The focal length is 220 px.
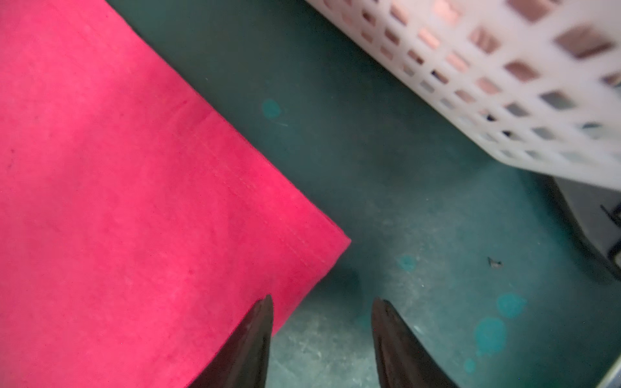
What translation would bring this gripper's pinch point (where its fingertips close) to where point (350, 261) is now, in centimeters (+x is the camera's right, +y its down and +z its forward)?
(1.9, -1.6, 2.0)

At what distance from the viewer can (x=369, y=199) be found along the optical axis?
4.55 inches

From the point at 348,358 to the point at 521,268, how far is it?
10.0cm

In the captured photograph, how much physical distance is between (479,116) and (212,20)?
13.9 centimetres

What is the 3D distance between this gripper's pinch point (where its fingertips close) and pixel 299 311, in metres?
0.023

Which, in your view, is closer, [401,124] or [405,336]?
[405,336]

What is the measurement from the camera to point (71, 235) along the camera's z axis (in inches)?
4.54

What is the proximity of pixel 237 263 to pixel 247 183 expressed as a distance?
0.129 feet

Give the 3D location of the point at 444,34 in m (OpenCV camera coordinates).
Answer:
(0.037, -0.041, 0.061)

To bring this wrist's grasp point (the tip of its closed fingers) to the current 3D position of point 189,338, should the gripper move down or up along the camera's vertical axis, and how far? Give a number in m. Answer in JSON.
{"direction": "down", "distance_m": 0.021}

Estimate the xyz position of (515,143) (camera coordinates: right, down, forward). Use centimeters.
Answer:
(7.8, -1.7, 8.3)

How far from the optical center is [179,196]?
11.5cm

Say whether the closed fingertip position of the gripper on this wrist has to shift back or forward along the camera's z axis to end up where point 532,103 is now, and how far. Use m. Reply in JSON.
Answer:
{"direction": "back", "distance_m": 0.035}

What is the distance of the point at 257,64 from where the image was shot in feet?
0.388

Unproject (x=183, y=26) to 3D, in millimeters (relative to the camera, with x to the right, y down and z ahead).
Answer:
(-72, -85, 120)

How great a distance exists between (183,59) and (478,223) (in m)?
0.179

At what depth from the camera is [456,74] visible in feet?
0.238

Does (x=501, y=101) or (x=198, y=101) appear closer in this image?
(x=501, y=101)

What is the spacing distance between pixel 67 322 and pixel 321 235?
5.53 inches

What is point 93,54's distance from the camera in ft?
0.387

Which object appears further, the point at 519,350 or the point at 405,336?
the point at 519,350

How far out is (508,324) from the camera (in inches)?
4.43

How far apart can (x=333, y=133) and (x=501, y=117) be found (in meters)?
0.068

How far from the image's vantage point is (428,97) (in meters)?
0.101

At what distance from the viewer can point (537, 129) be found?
0.221 ft
